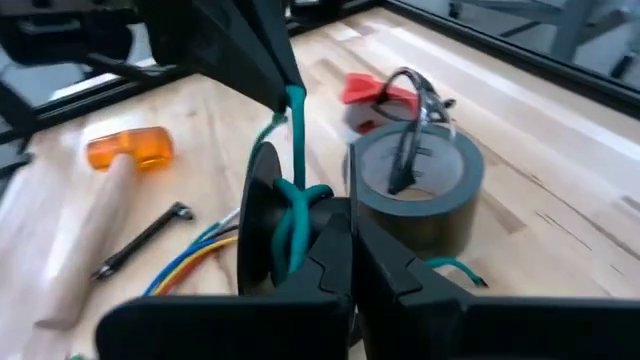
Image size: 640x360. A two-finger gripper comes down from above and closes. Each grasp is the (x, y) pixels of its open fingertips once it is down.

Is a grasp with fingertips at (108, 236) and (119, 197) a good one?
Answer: No

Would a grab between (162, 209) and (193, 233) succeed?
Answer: Yes

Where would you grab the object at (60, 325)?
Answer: [[162, 205], [191, 238]]

